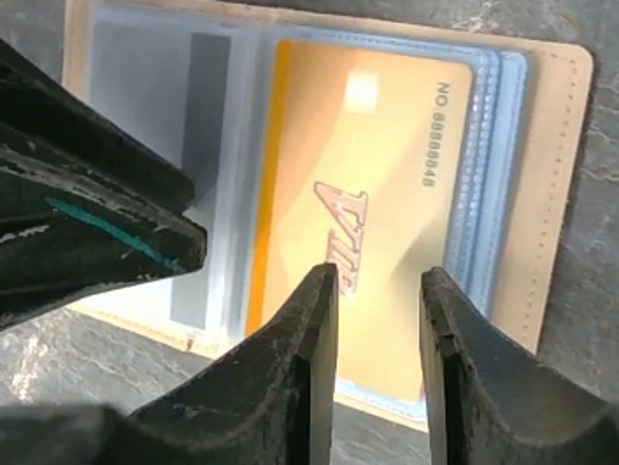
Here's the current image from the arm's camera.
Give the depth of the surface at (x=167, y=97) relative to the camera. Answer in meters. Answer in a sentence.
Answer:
Looking through the camera, the surface at (x=167, y=97) is about 0.211 m away.
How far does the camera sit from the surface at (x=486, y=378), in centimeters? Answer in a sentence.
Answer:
From the viewpoint of this photo, the surface at (x=486, y=378) is 8.5 cm away.
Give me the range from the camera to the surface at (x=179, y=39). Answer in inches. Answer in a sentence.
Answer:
The surface at (x=179, y=39) lies at roughly 8.1 in from the camera.
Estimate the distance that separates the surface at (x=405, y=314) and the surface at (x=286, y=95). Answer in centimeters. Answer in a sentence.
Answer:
The vector from the surface at (x=405, y=314) to the surface at (x=286, y=95) has a length of 6.6 cm.
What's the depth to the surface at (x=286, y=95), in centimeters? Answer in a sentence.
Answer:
From the lens, the surface at (x=286, y=95) is about 18.4 cm away.
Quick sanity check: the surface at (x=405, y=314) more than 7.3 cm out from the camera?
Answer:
yes
